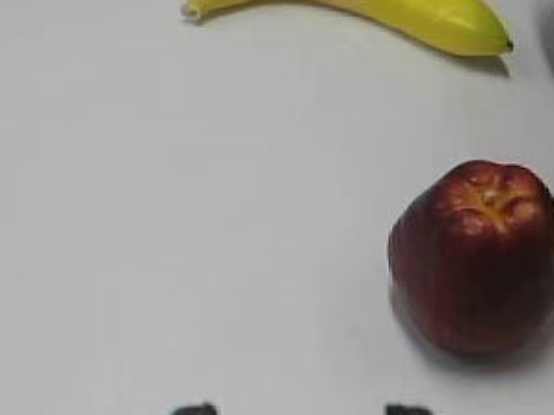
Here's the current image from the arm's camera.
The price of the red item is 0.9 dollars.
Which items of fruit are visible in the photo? A banana and an apple
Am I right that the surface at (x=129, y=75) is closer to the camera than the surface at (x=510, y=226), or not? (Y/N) N.
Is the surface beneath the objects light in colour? Yes, the surface is light in colour.
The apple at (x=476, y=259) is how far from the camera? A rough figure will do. 33 cm.
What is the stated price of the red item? 0.9 dollars
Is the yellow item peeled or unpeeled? Unpeeled
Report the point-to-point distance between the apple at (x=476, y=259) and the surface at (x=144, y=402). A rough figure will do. 14 cm.
